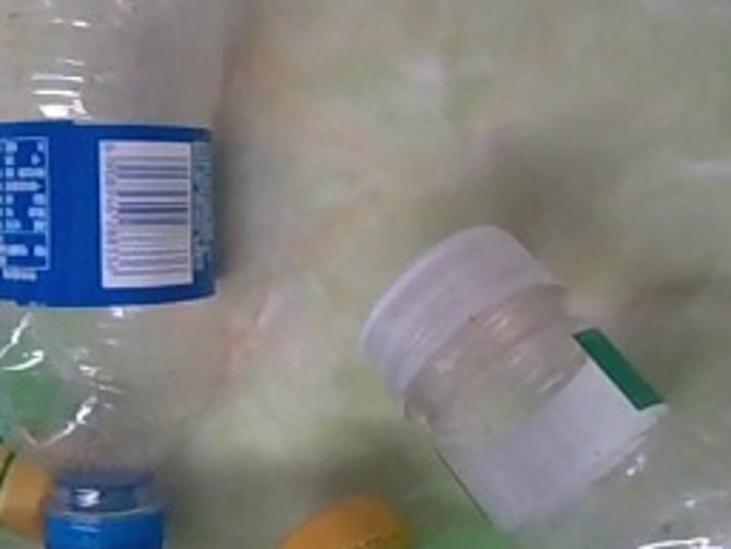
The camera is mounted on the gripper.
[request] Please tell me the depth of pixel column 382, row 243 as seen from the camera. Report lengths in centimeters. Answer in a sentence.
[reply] Pixel column 382, row 243 sits 27.1 centimeters from the camera.
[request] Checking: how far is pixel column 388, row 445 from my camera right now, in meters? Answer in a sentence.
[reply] From where the picture was taken, pixel column 388, row 445 is about 0.266 meters away.
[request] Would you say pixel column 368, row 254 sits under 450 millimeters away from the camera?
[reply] yes
